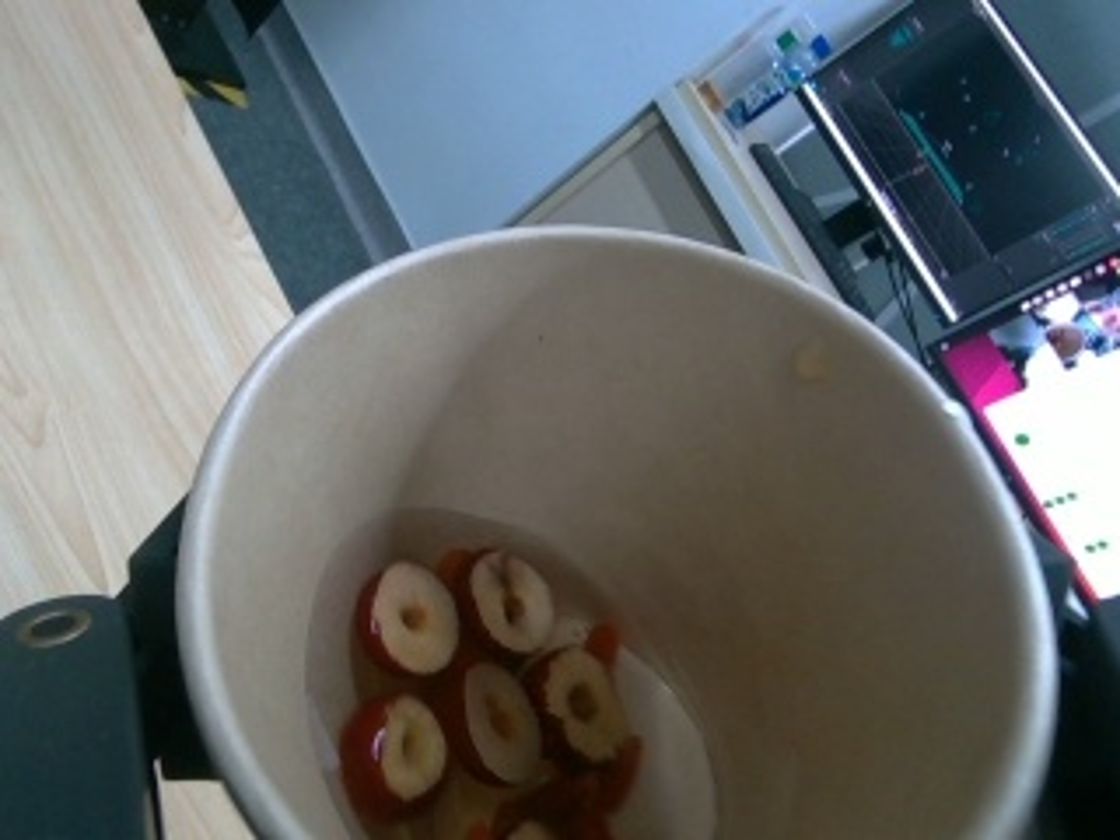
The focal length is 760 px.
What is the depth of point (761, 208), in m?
1.355
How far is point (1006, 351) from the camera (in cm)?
147.2
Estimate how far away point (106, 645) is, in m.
0.063
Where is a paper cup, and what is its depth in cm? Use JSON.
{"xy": [736, 421], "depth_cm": 9.6}
